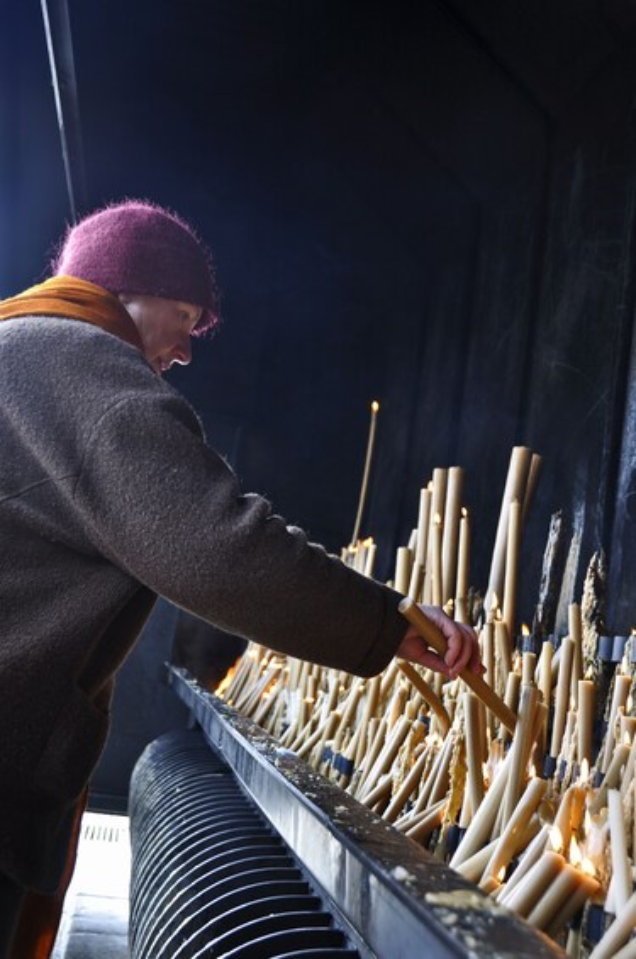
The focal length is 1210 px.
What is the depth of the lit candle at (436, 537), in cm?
322.5
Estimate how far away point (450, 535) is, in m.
3.117
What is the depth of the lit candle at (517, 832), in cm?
167.3
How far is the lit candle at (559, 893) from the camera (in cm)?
139.0
